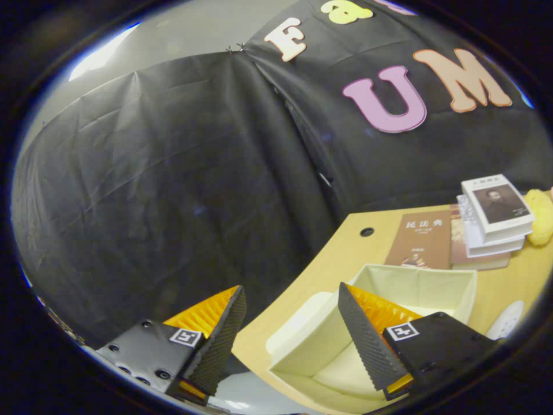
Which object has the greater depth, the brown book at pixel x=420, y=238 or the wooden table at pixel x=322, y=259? The wooden table.
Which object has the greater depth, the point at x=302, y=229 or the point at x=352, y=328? The point at x=302, y=229.
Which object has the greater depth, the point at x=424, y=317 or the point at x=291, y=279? The point at x=291, y=279.
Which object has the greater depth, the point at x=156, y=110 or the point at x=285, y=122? The point at x=285, y=122.
